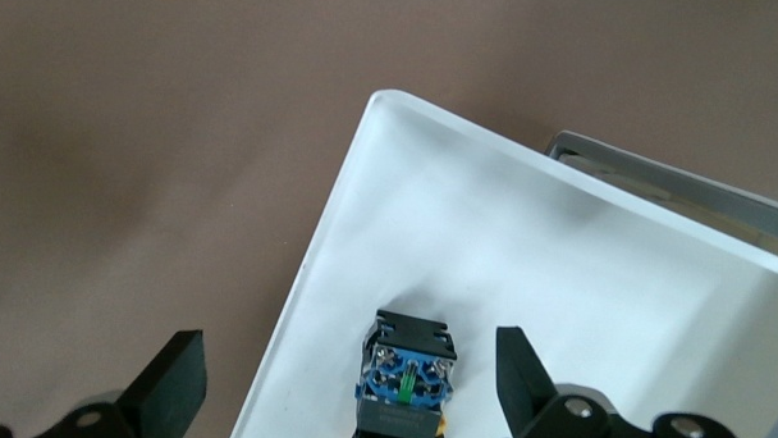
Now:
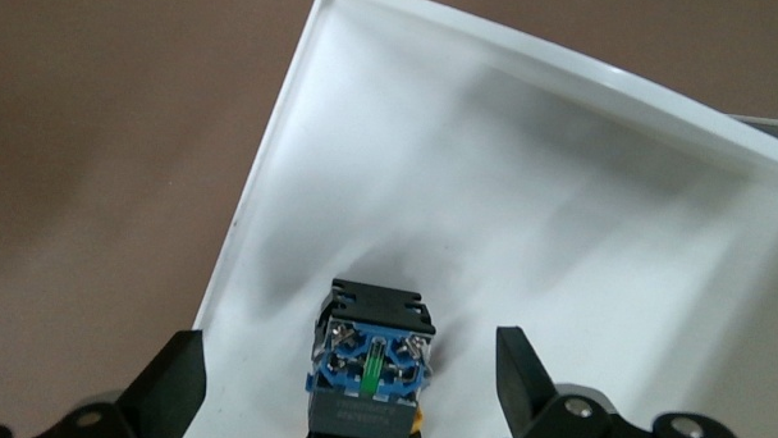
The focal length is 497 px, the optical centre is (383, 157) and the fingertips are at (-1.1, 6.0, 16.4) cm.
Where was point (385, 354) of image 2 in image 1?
[417, 373]
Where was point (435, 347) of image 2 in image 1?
[457, 368]
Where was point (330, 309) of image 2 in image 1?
[376, 336]
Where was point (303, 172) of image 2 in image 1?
[357, 230]
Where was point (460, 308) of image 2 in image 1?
[478, 336]
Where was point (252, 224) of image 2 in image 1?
[315, 267]
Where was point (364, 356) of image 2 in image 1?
[401, 374]
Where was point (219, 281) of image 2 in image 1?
[289, 310]
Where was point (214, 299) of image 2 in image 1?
[284, 321]
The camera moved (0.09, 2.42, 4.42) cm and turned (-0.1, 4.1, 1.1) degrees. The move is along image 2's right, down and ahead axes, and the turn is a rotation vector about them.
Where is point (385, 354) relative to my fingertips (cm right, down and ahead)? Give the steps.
In image 1: (417, 373)
Lens distortion: small
With the camera's turn undone = (417, 373) rotated by (0.1, -4.1, -1.1) degrees = (385, 371)
Shift in y = 371 - 354 = 17 px
Pixels from centre = 371 - 157 = 214 px
Depth = (focal length * move down - pixels from centre * move ahead) / shift = (497 * 2.42 - 214 * 4.42) / 17 = (1202.74 - 945.88) / 17 = 256.86 / 17 = 15.1 cm
Right of the camera = (x - centre x) * depth / focal length = (385 - 383) * 15.1 / 497 = 0.1 cm
Down from the camera = (y - centre y) * depth / focal length = (354 - 157) * 15.1 / 497 = 6.0 cm
From the fingertips = (right, down, depth) - fingertips = (0.1, 6.0, 15.1) - (-1.1, 6.0, 16.4) = (1.2, 0.0, -1.3) cm
If I closed now, would that point be between the fingertips? yes
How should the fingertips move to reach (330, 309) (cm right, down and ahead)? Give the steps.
In image 1: (376, 336)
Lens distortion: small
With the camera's turn undone = (376, 336) rotated by (0.1, -4.1, -1.1) degrees = (344, 336)
Shift in y = 336 - 309 = 27 px
Pixels from centre = 336 - 157 = 179 px
Depth = (focal length * move down - pixels from centre * move ahead) / shift = (497 * 2.42 - 179 * 4.42) / 27 = (1202.74 - 791.18) / 27 = 411.56 / 27 = 15.2 cm
Right of the camera = (x - centre x) * depth / focal length = (330 - 383) * 15.2 / 497 = -1.6 cm
Down from the camera = (y - centre y) * depth / focal length = (309 - 157) * 15.2 / 497 = 4.6 cm
From the fingertips = (right, down, depth) - fingertips = (-1.6, 4.6, 15.2) - (-1.1, 6.0, 16.4) = (-0.5, -1.4, -1.2) cm
If I closed now, would that point be between the fingertips? maybe
